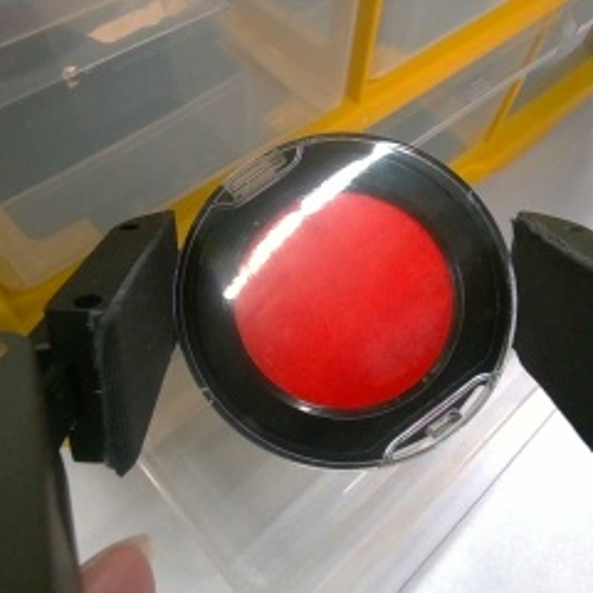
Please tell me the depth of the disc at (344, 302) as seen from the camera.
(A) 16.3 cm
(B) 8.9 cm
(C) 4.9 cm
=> (B) 8.9 cm
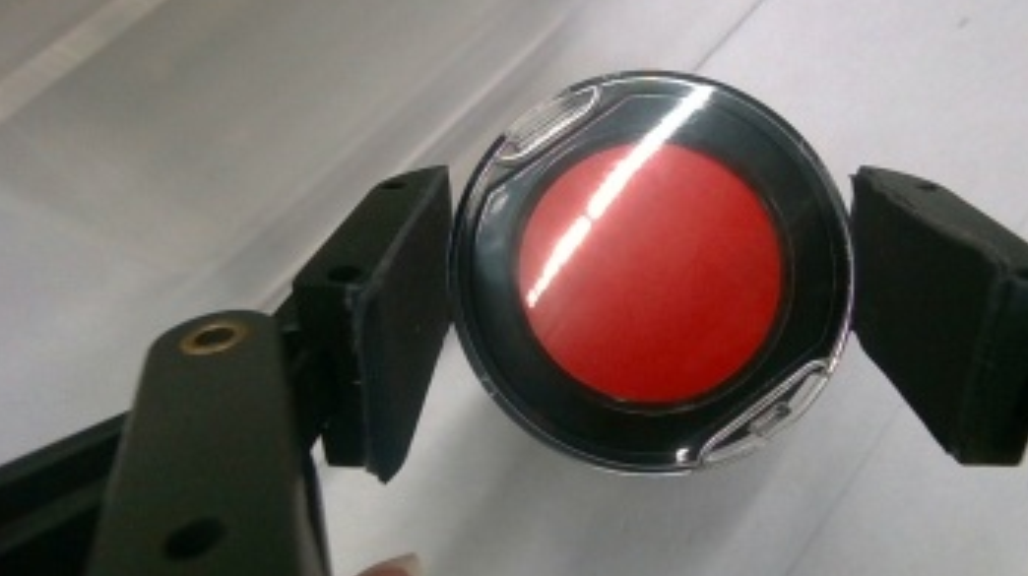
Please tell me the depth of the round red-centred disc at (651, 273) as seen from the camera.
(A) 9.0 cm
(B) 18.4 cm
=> (A) 9.0 cm
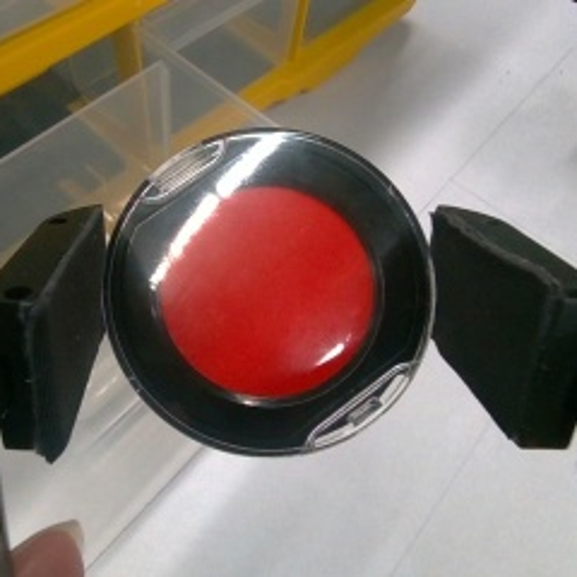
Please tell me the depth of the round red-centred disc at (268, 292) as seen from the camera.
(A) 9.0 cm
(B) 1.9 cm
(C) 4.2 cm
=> (A) 9.0 cm
